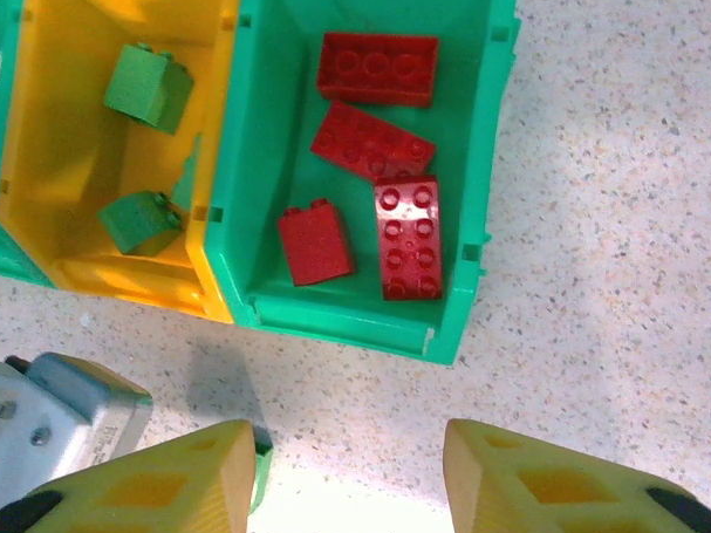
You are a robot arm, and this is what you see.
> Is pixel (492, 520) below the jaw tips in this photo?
yes
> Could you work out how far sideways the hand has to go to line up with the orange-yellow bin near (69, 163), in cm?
left by 16.1
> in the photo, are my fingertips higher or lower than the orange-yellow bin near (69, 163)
lower
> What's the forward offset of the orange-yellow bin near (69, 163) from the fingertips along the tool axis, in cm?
19.7
